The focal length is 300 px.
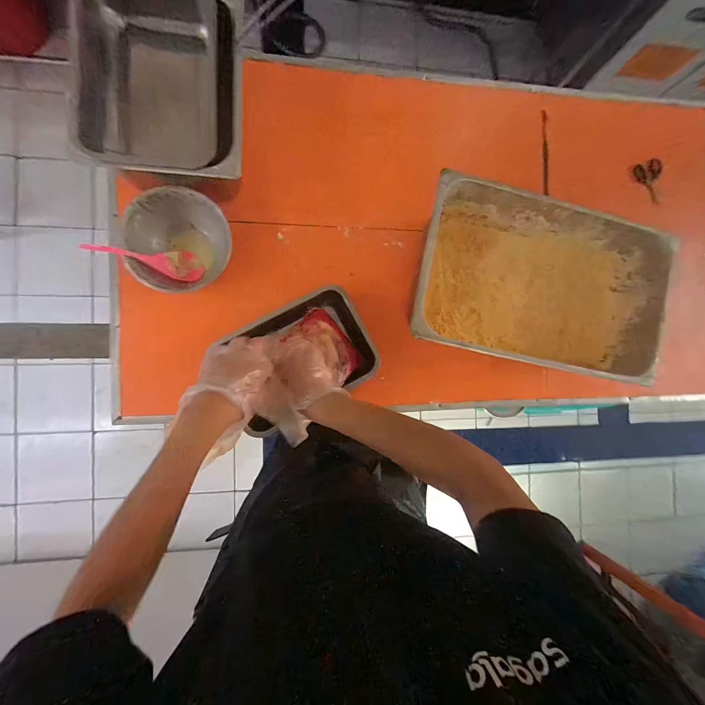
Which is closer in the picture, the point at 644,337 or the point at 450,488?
the point at 450,488

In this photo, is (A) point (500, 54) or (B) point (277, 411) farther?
(A) point (500, 54)

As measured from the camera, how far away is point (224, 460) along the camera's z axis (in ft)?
2.359

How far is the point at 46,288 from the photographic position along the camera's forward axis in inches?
56.36

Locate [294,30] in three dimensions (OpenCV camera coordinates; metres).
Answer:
(-0.269, -1.503, 1.421)

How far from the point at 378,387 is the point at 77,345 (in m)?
1.515

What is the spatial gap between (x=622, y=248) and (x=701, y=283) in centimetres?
63.2

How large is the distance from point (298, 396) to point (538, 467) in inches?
63.54

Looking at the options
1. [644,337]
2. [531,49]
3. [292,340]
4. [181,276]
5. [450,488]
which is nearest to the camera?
[450,488]

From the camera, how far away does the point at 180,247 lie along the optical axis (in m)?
0.651

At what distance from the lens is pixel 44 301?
136.8 cm

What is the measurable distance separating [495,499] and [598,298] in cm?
64.7

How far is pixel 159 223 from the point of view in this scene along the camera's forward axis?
22.92 inches

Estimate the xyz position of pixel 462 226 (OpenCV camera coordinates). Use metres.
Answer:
(0.246, -0.281, 0.680)

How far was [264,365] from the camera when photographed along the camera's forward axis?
0.443 m

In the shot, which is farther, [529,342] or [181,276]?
[529,342]

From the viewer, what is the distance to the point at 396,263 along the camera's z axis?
28.12 inches

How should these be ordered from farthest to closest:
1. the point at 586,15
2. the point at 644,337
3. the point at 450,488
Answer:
the point at 586,15 > the point at 644,337 > the point at 450,488

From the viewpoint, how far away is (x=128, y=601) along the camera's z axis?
308mm

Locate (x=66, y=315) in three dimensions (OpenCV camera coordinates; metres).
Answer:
(-1.344, -0.170, 1.431)

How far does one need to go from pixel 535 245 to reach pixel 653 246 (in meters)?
0.221

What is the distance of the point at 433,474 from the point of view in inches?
15.47

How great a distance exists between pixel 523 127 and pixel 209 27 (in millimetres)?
725
